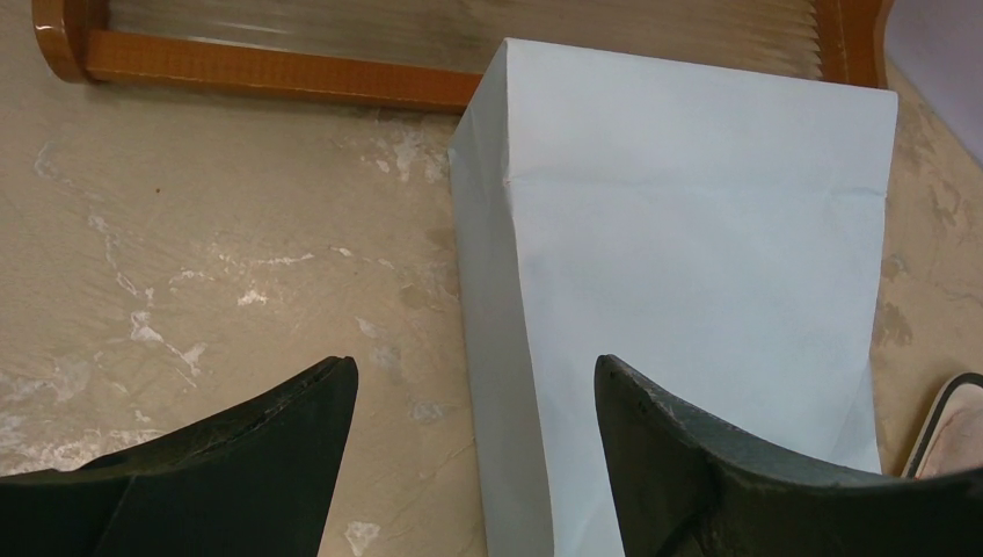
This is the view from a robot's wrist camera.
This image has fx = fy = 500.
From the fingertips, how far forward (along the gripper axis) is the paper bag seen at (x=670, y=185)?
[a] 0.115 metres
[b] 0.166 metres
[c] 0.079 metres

c

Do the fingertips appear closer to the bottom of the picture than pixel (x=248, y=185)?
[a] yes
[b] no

a

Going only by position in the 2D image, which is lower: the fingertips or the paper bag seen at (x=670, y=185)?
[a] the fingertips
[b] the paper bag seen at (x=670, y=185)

a

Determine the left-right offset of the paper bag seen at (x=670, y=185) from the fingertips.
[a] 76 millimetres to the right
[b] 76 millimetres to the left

a

